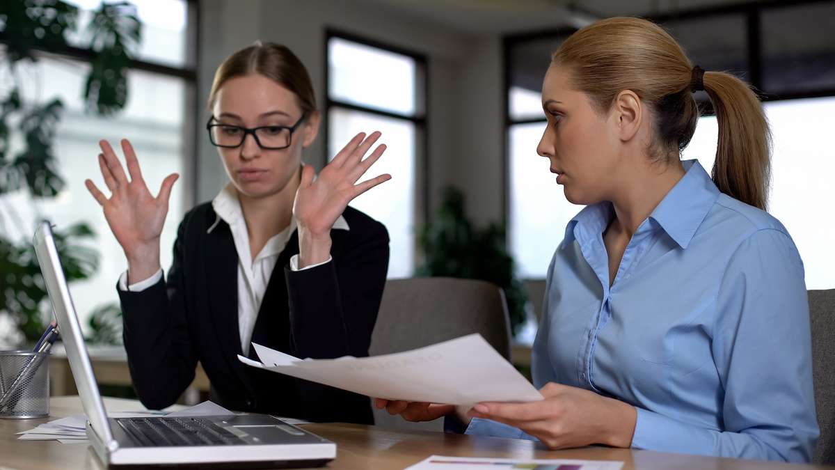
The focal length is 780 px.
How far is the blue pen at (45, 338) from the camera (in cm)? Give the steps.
Opposite edges: (56, 320), (34, 352)
Actual span parallel to the image plane ≈ 6.6 cm
Apparent span = √((56 − 34)² + (352 − 320)²) = 39 px
Depth = focal length × actual span / apparent span = 780 × 6.6 / 39 = 132.0 cm
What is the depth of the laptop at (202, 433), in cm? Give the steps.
Opposite edges: (36, 230), (332, 460)
Actual span parallel to the image plane ≈ 40.2 cm
Apparent span = √((332 − 36)² + (460 − 230)²) = 375 px
Depth = focal length × actual span / apparent span = 780 × 40.2 / 375 = 83.6 cm
